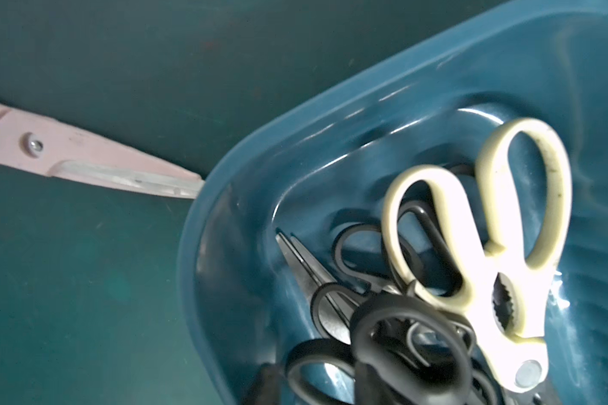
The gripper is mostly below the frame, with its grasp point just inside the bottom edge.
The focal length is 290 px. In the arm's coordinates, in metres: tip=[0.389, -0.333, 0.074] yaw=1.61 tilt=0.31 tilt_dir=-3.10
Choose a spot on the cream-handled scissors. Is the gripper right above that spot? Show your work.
Cream-handled scissors: at (512, 347)
Spot straight below the gripper: (319, 311)
Gap right in the image ~ 0.089 m
Gap up in the image ~ -0.009 m
Image right, in the arm's axes = (cos(yaw), sin(yaw)) = (cos(1.61), sin(1.61)) = (-0.039, 0.999)
Image up, in the arm's axes = (-sin(yaw), cos(yaw)) = (-0.999, -0.039)
Move = gap right * image right + gap up * image up = 0.089 * (-0.039, 0.999) + (-0.009) * (-0.999, -0.039) = (0.006, 0.089) m
Target = tip + move = (0.389, -0.333) + (0.006, 0.089) = (0.395, -0.244) m
Distance to move = sqrt(0.006**2 + 0.089**2) = 0.089 m
Lined up (within 0.02 m)? 0.089 >= 0.02, so no
